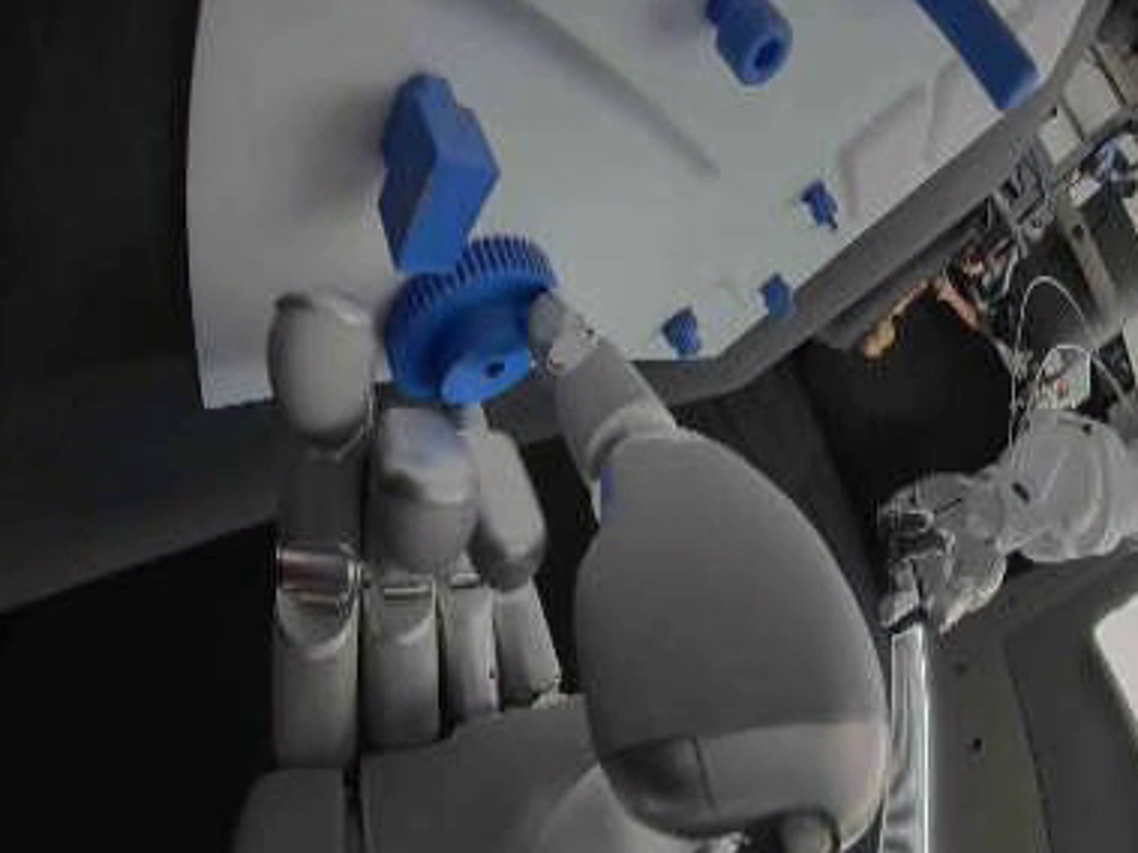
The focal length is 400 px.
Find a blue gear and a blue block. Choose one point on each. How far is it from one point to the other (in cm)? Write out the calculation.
Blue gear: at (457, 334), depth ≈ 11.6 cm
Blue block: at (439, 154), depth ≈ 5.2 cm
Difference in the image plane ≈ 1.5 cm
Depth difference = 11.6 - 5.2 = 6.4 cm
Total distance = √(difference in the image plane² + depth difference²) = √(1.5² + 6.4²) = 6.6 cm
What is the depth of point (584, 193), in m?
0.11
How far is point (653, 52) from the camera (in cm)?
6.4
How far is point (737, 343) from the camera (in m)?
0.41
